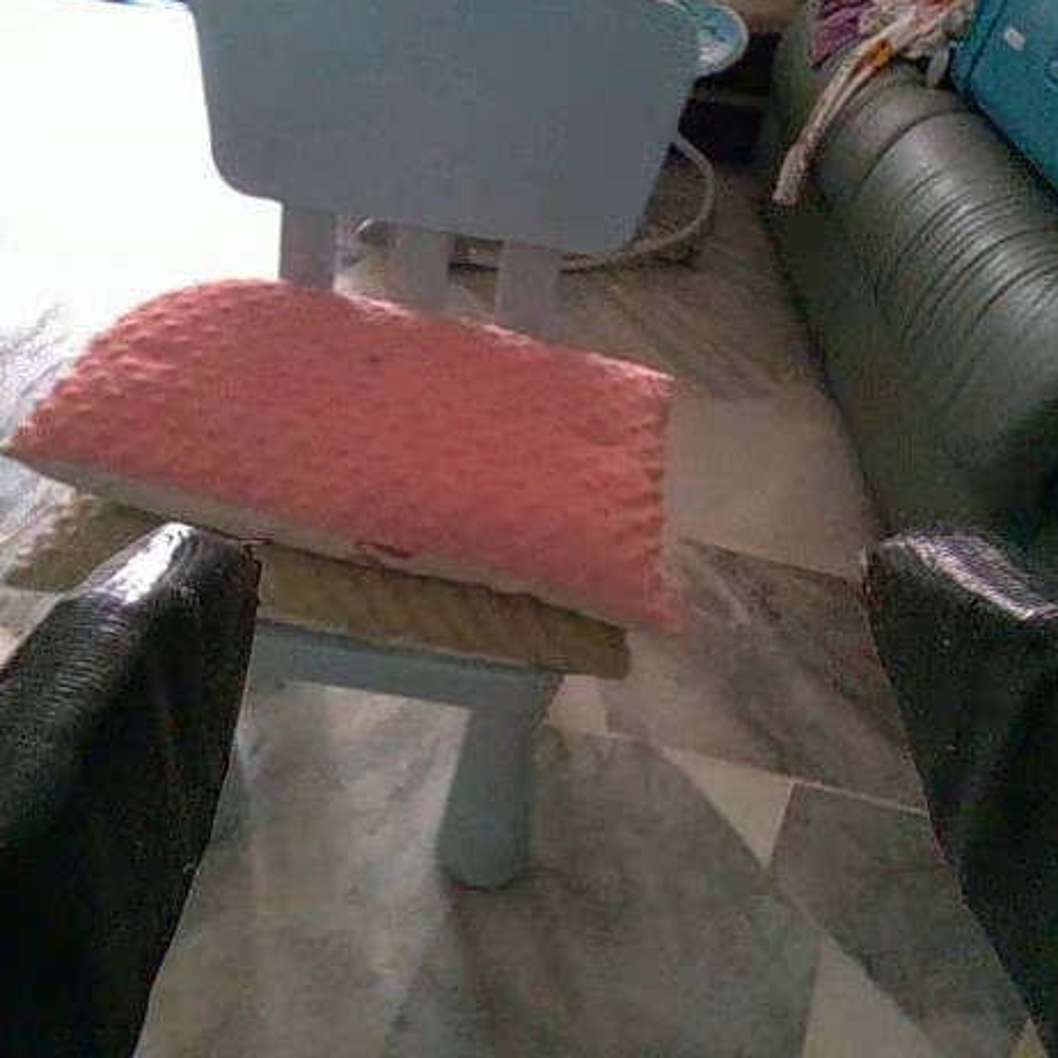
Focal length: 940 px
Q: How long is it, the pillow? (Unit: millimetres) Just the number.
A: 407
